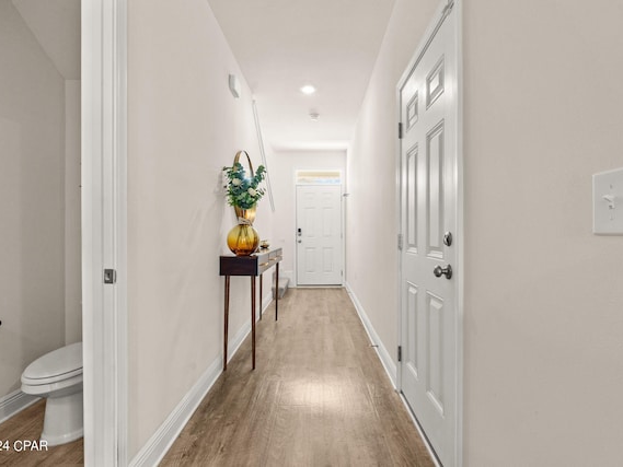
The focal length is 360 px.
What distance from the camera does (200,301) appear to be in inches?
92.0

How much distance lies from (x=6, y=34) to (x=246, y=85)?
2080 millimetres

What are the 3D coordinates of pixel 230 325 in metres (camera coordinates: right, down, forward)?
(-0.68, 0.78, 3.04)

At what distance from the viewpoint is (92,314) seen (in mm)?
1364

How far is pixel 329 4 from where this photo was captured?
8.32 ft

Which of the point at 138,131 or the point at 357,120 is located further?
the point at 357,120

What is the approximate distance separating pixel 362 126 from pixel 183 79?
270cm

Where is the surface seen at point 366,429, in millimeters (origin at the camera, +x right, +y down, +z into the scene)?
(286, 1019, 1852)

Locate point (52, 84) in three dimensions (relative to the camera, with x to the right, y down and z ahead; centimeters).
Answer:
(-175, -100, 245)

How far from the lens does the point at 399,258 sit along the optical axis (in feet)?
7.59

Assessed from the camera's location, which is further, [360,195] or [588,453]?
[360,195]

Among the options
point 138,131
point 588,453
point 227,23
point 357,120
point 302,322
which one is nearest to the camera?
point 588,453

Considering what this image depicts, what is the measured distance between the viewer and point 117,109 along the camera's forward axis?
1.39 meters

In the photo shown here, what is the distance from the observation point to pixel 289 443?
68.3 inches

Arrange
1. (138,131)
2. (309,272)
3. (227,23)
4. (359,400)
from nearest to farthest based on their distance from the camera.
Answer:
(138,131) → (359,400) → (227,23) → (309,272)

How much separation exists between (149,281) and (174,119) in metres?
0.88

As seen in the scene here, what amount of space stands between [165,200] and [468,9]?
1541mm

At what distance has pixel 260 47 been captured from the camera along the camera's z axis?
3111mm

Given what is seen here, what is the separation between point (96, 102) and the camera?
137cm

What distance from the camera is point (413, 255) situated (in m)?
2.00

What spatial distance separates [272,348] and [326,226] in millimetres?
3902

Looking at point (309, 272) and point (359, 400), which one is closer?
point (359, 400)

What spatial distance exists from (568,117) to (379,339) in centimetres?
258
